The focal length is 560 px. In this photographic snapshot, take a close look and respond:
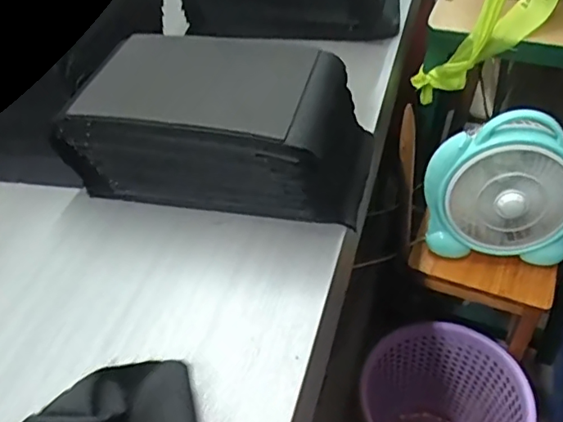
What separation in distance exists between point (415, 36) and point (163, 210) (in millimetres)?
703

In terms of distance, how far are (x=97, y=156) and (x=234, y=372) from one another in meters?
0.27

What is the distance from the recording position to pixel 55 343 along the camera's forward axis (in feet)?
1.64

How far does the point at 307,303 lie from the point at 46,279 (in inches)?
10.29

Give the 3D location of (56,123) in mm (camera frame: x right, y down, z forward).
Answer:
(-222, -87, 553)

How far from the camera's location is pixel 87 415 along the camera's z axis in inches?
14.23

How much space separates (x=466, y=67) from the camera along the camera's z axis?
0.80m

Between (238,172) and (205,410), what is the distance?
21.8 centimetres

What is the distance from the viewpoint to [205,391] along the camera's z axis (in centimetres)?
45.6

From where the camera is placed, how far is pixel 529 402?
0.87 meters

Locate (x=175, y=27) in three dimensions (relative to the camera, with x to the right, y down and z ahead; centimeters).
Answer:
(-15.7, -27.3, 83.2)

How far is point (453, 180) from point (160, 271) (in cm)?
47.7

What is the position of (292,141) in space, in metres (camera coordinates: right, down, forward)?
(0.010, -0.062, 0.498)

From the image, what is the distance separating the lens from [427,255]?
907 mm

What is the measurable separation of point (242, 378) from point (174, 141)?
22.4cm

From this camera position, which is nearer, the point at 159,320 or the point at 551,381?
the point at 159,320

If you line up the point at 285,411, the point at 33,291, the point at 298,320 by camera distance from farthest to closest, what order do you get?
the point at 33,291, the point at 298,320, the point at 285,411

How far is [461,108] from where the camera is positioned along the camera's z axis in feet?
4.74

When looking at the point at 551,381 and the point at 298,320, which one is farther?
the point at 551,381

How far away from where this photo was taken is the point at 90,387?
378 millimetres

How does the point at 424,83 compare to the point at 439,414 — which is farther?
the point at 439,414

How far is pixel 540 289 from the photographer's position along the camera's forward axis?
86.7 centimetres

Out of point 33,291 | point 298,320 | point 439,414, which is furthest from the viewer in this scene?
point 439,414
